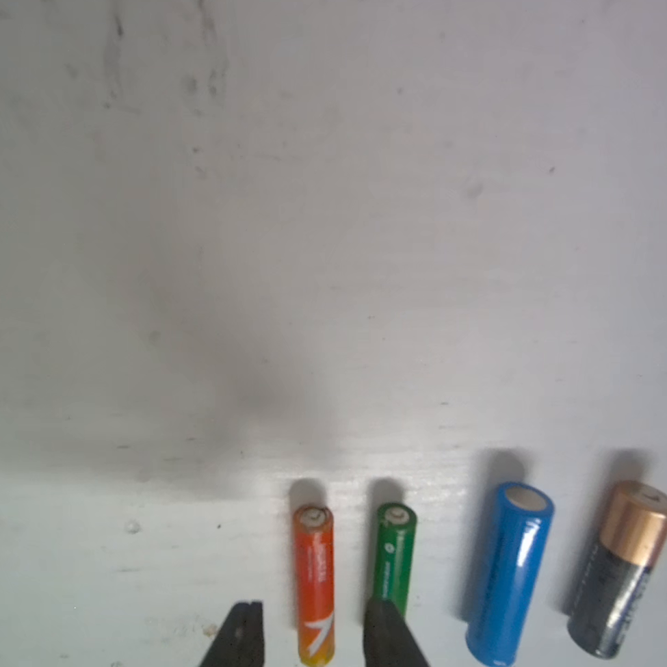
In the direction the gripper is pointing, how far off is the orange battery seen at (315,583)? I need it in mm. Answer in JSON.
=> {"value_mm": 16}
